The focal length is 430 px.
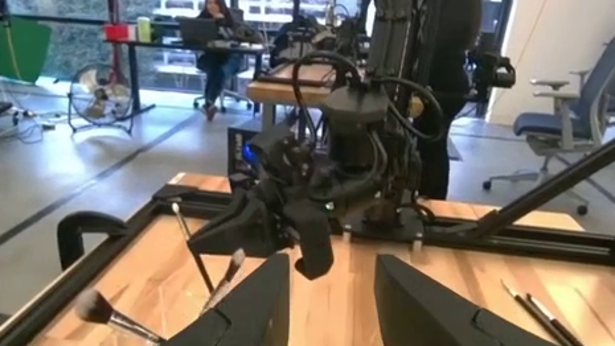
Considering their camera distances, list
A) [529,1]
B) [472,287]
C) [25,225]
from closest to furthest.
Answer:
[472,287] → [25,225] → [529,1]

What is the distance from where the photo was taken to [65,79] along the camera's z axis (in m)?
4.330

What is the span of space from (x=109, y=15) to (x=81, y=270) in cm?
438.7

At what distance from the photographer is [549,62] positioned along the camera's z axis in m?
3.707

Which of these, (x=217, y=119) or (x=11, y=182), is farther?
(x=217, y=119)

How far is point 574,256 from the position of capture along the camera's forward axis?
2.103 ft

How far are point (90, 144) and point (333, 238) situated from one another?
340.0 cm

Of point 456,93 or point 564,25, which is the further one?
point 564,25

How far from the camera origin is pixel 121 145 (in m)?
3.517

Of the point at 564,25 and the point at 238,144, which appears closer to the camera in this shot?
the point at 238,144

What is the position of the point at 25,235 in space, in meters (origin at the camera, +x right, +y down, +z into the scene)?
(-1.444, 0.321, 2.125)

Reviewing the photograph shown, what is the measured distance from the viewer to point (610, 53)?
9.251 feet

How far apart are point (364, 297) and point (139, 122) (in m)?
4.128

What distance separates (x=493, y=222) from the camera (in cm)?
64.3

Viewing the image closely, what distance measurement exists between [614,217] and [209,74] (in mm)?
3331

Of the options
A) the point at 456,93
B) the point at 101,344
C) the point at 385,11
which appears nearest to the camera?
the point at 101,344

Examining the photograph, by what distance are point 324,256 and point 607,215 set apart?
3.112 meters

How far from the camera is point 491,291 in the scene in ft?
1.818

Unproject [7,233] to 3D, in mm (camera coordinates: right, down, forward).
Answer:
(-1543, 308, 2126)

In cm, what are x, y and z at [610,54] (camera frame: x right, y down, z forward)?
(193.3, -75.2, 281.3)

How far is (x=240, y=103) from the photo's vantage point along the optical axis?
14.194ft

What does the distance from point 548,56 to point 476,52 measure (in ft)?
7.876

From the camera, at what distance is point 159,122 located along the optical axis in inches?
167.41
